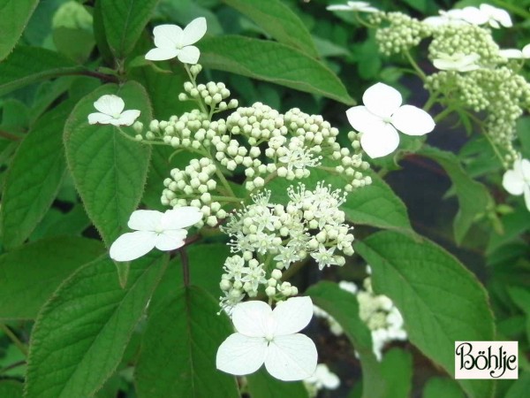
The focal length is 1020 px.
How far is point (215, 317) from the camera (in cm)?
43.6
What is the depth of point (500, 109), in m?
0.526
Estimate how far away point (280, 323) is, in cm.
37.2
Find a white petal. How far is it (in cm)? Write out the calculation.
Pixel: (291, 357)
Opposite edges: (265, 362), (316, 353)
Span in the image = √((316 - 265)² + (362 - 353)²) = 52 px
Real span ≈ 1.9 cm
Distance from the camera = focal length × real span / span in the image = 1020 × 1.9 / 52 = 37.3 cm
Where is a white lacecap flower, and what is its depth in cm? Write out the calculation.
Pixel: (270, 340)
Opposite edges: (217, 350), (306, 336)
Span in the image = √((306 - 217)² + (350 - 336)²) = 90 px
Real span ≈ 3.3 cm
Distance from the camera = focal length × real span / span in the image = 1020 × 3.3 / 90 = 37.4 cm
